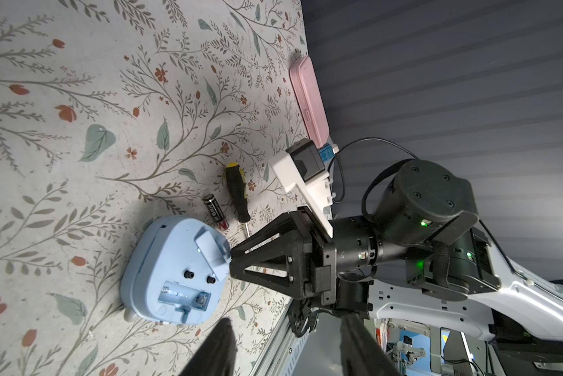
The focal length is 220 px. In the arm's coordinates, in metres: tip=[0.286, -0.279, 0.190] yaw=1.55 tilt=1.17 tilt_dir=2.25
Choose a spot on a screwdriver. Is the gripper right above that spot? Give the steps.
Screwdriver: at (237, 195)
Spot straight below the gripper: (95, 288)
Gap right in the picture ≈ 0.142 m
Gap up in the picture ≈ 0.092 m
Picture right, in the arm's axes = (cos(yaw), sin(yaw)) = (cos(1.55), sin(1.55)) = (0.021, 1.000)
Picture up, in the arm's axes = (-sin(yaw), cos(yaw)) = (-1.000, 0.021)
Move = gap right · picture right + gap up · picture up = 0.142 · (0.021, 1.000) + 0.092 · (-1.000, 0.021) = (-0.089, 0.144) m
Goal = tip + move = (0.286, -0.279) + (-0.089, 0.144) = (0.197, -0.135) m
Length of the move = √((-0.089)² + 0.144²) = 0.169 m
Lined up (within 0.02 m)? 0.169 ≥ 0.02, so no
